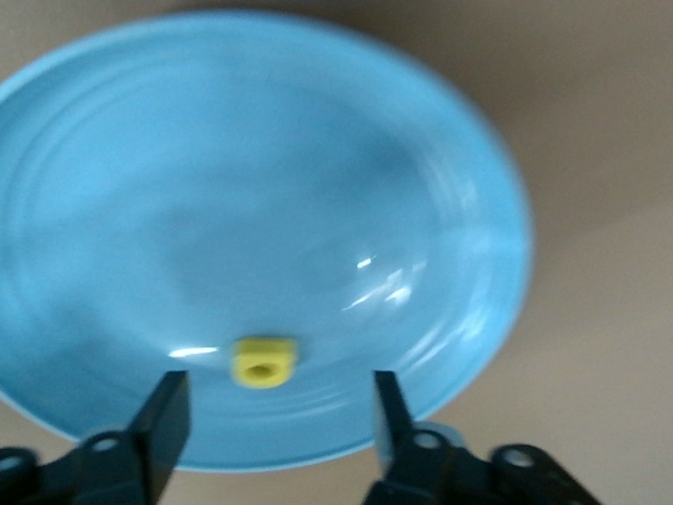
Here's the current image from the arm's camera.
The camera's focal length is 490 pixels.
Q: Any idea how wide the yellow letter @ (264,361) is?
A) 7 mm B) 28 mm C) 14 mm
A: B
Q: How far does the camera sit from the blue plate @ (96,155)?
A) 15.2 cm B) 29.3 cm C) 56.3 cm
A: A
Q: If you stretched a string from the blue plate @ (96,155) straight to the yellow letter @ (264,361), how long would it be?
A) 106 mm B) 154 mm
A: A
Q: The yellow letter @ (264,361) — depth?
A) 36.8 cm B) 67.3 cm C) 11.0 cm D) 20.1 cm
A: D
